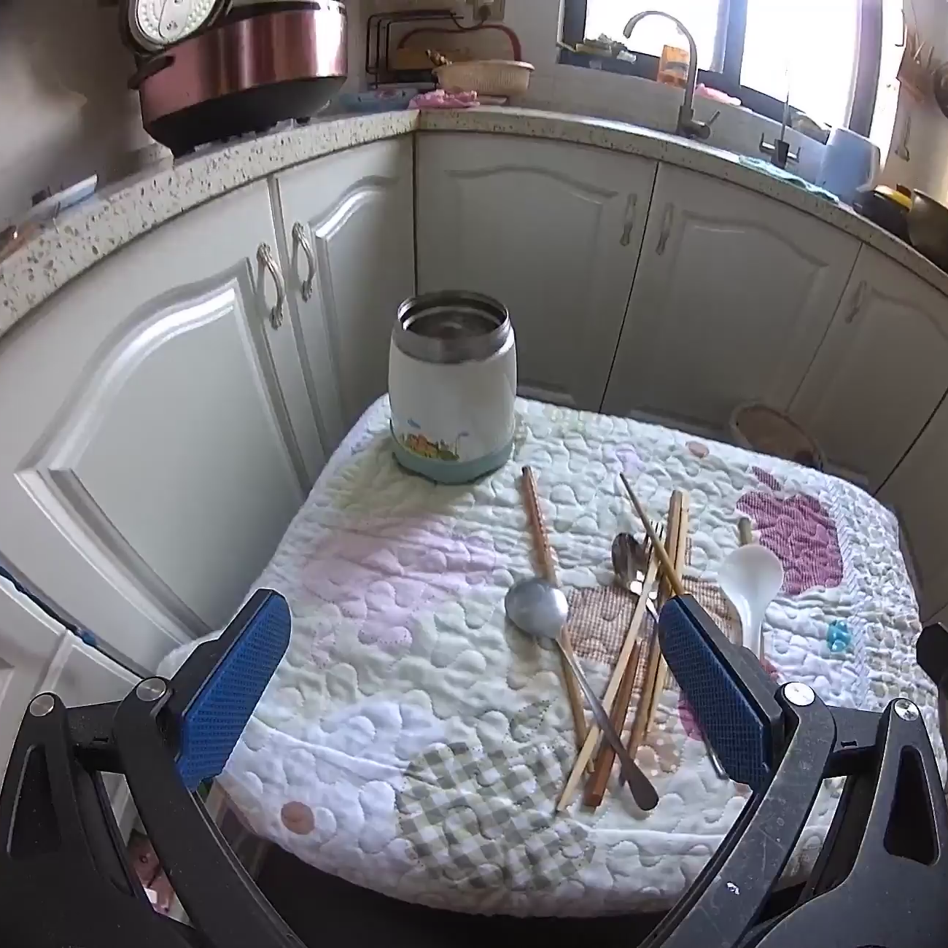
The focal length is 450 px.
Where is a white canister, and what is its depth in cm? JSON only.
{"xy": [452, 343], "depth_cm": 28.6}
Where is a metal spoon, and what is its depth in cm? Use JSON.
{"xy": [534, 604], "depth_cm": 29.2}
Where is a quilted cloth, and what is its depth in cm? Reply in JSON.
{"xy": [404, 752], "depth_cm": 22.5}
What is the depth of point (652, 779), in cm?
21.2
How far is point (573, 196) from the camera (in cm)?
70.3
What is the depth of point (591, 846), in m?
0.18
